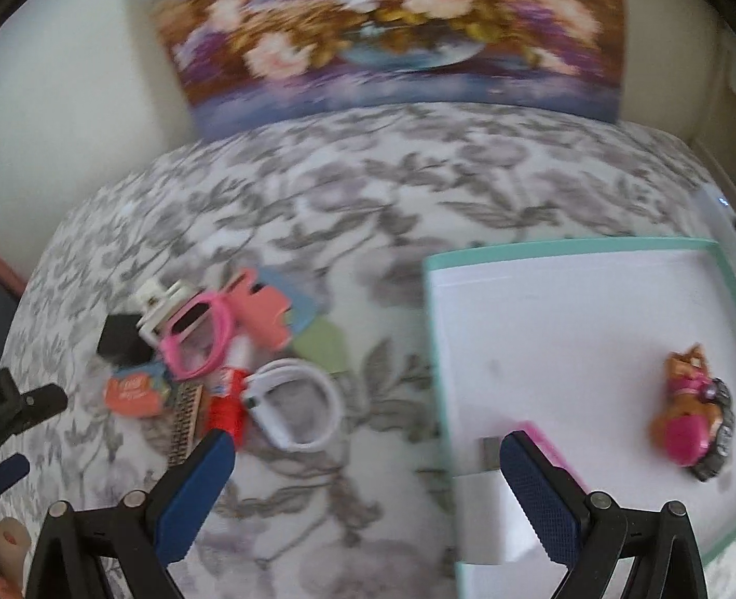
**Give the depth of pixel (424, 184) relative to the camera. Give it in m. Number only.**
0.258

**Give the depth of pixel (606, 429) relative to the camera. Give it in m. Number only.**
0.137

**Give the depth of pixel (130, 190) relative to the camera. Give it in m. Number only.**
0.402

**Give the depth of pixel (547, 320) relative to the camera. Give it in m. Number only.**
0.179

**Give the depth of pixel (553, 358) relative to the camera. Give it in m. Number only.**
0.166

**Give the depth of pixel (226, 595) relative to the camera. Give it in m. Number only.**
0.120

